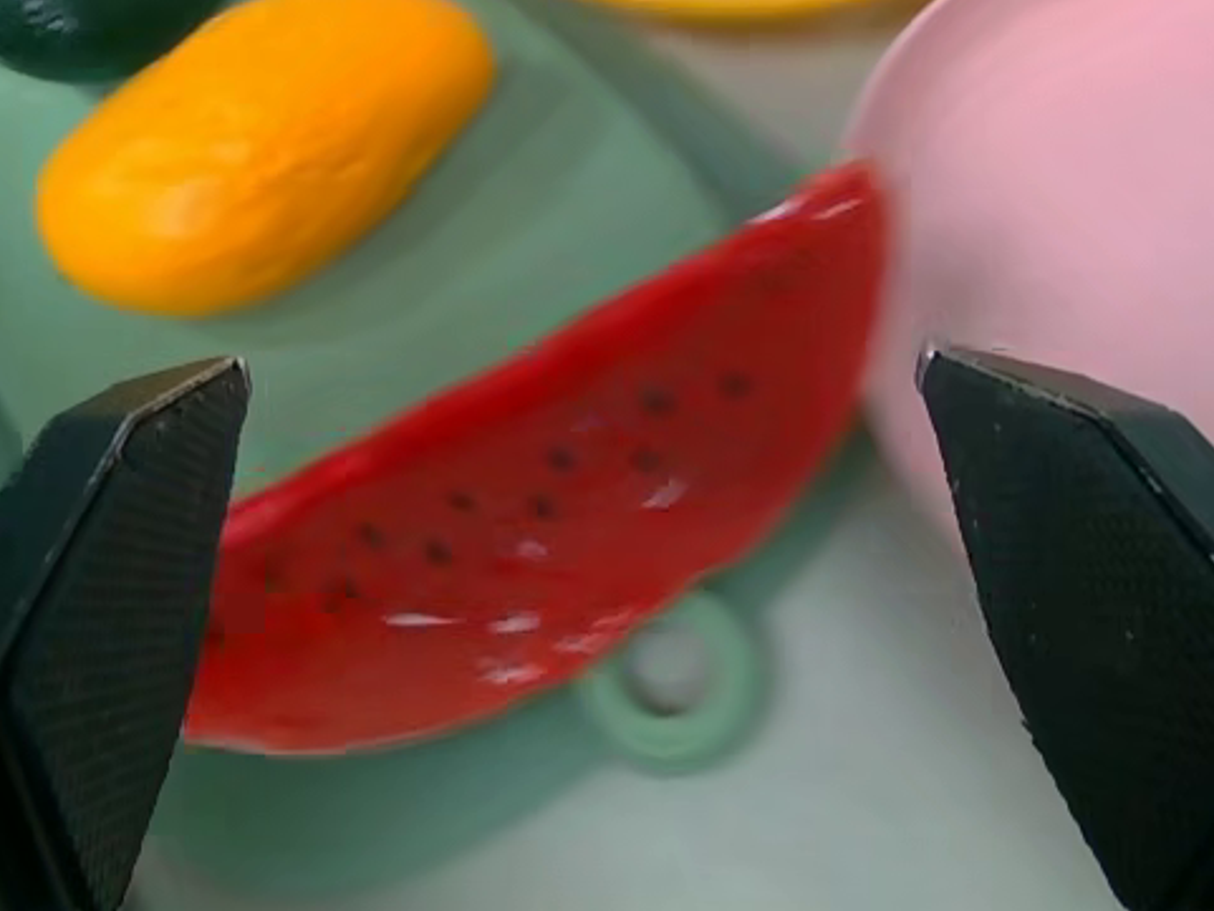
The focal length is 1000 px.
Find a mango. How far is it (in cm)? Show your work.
Pixel: (235, 165)
Edges: (76, 286), (452, 4)
Span in pixels = √((452 − 76)² + (286 − 4)²) = 470 px
Physical span ≈ 10.6 cm
Depth = focal length × physical span ÷ span in pixels = 1000 × 10.6 ÷ 470 = 22.6 cm
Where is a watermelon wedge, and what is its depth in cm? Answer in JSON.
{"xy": [442, 569], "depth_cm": 17.5}
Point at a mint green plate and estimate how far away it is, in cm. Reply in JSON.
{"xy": [599, 170], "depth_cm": 25.5}
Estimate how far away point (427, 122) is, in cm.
22.8
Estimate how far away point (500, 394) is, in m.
0.167
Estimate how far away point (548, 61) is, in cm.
27.2
